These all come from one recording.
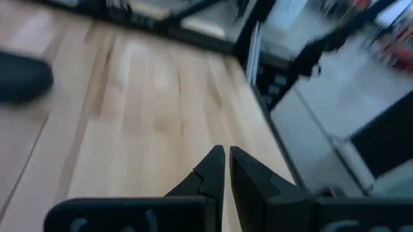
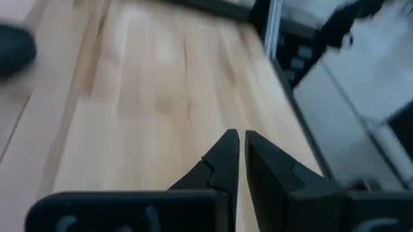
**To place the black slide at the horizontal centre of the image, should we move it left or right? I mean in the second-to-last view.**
Right.

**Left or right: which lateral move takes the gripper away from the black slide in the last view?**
Right.

